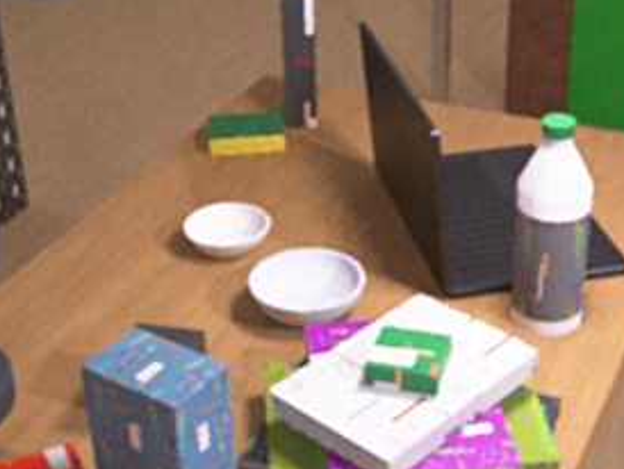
(1) Of the bottle near (552, 233) and the bowl near (226, 228), which sits deeper in the scene?
Solution: the bowl
(2) Of the spot at (58, 385) and the spot at (326, 433), which sits deeper in the scene?
Solution: the spot at (58, 385)
(3) Of the spot at (297, 420) and the spot at (611, 267), which sits deeper in the scene?
Solution: the spot at (611, 267)
(4) I want to know how far the spot at (570, 331) is from the camera. (in centimeters)
Solution: 123 cm
(5) distance the spot at (297, 420) and the bottle near (552, 233)
(in centimeters)
Solution: 31 cm
(6) Looking at this photo, what's the depth of the spot at (345, 265)? (in centimeters)
Solution: 129 cm
(7) So how far away from us is the spot at (456, 290) in this picture? (in centimeters)
Solution: 128 cm
